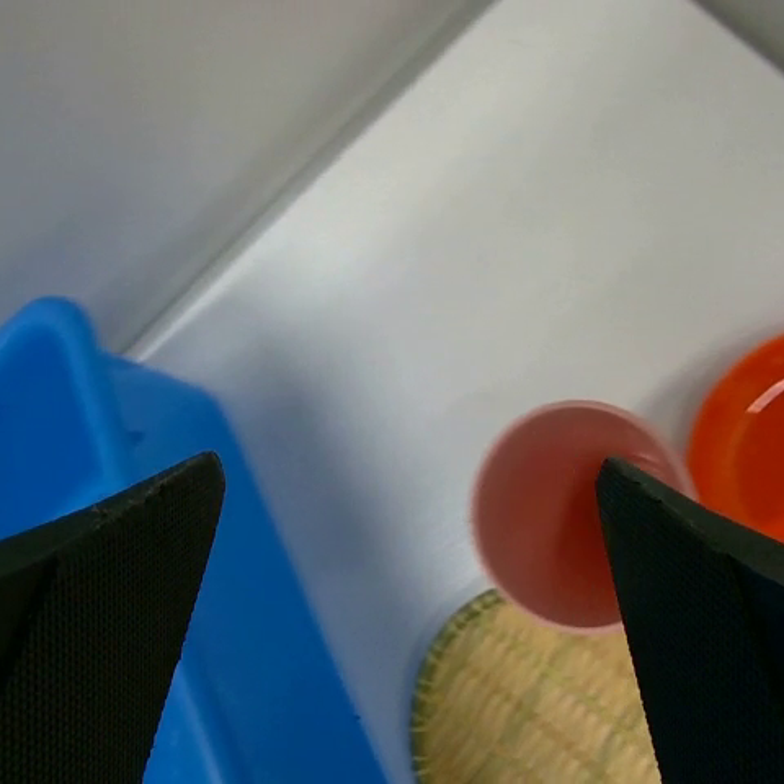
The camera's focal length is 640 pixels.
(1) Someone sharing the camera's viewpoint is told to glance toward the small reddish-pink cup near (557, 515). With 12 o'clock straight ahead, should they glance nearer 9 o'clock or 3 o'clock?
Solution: 3 o'clock
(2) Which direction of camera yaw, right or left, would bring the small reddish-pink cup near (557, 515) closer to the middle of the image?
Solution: right
